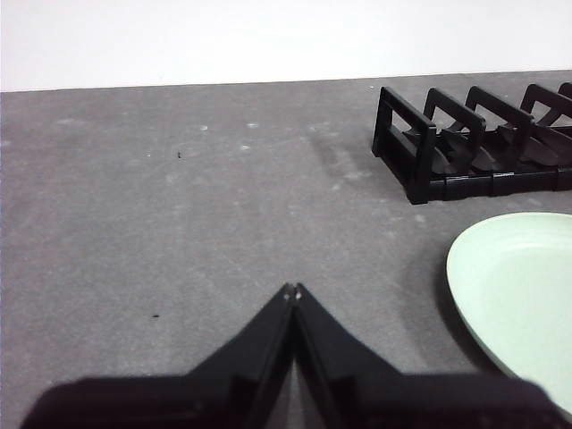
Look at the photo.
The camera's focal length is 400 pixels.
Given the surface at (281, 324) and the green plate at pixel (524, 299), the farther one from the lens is the green plate at pixel (524, 299).
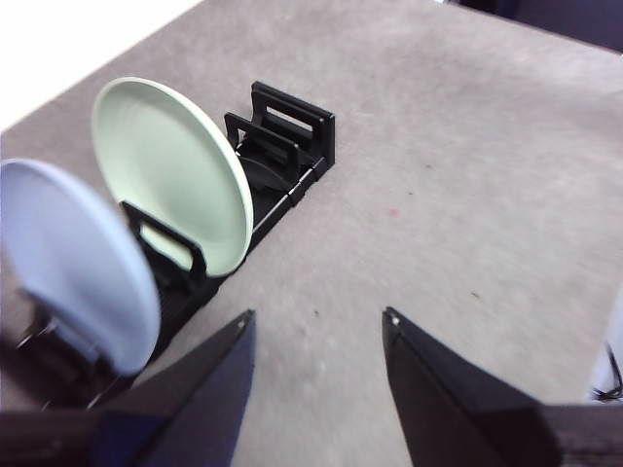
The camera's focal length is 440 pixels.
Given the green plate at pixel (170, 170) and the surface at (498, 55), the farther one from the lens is the surface at (498, 55).
